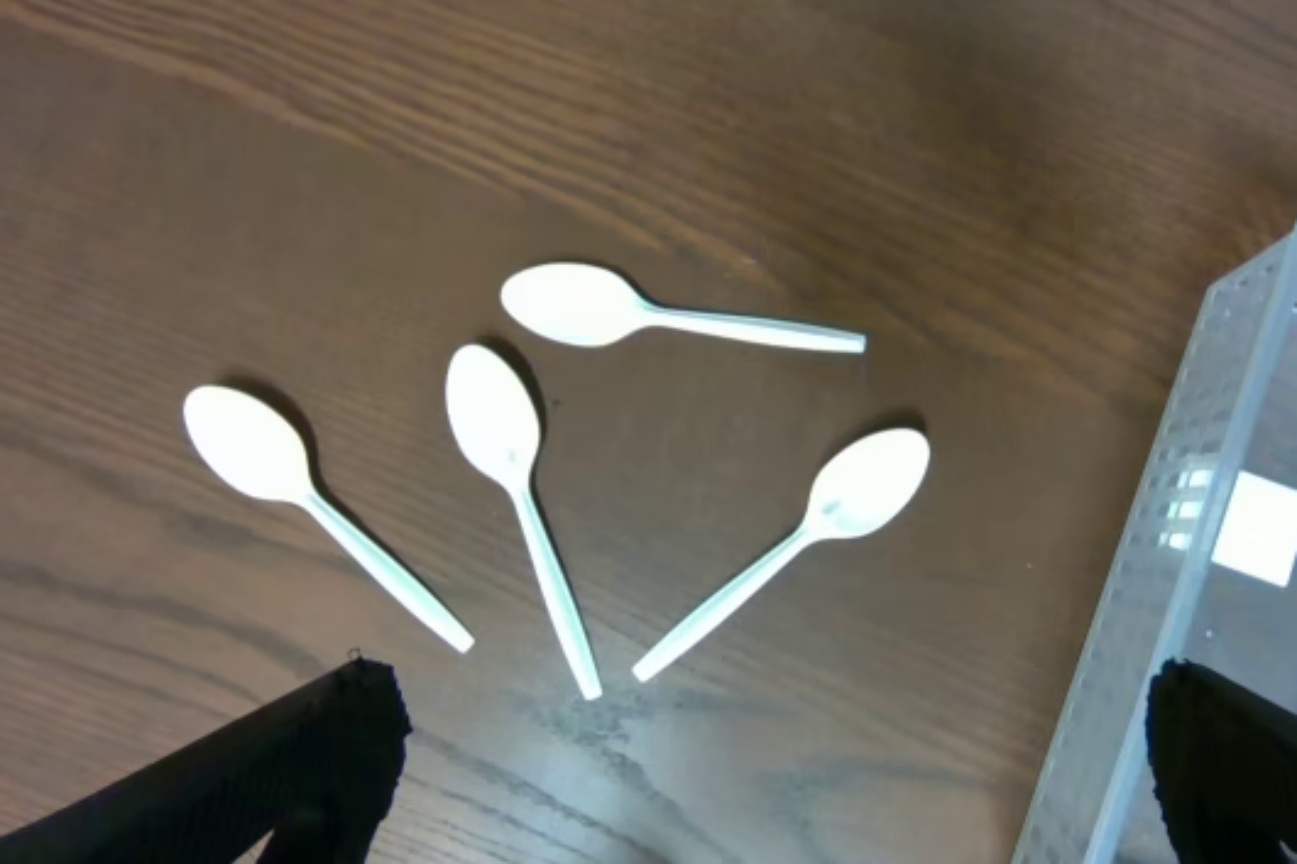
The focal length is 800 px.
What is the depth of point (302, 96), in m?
0.387
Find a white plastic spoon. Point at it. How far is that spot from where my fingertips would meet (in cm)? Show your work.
Where the fingertips would meet: at (758, 705), depth ≈ 9.5 cm
White plastic spoon: at (493, 409), depth ≈ 36.3 cm
Ahead = object depth − fingertip depth = 36.3 − 9.5 = 26.8 cm
Right of the fingertips ≈ -12.4 cm
Down from the fingertips ≈ -4.0 cm
Distance = √(ahead² + right² + down²) = √(26.8² + (-12.4)² + (-4.0)²) = 29.8 cm
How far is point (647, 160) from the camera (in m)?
0.385
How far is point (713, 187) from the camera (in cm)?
38.5
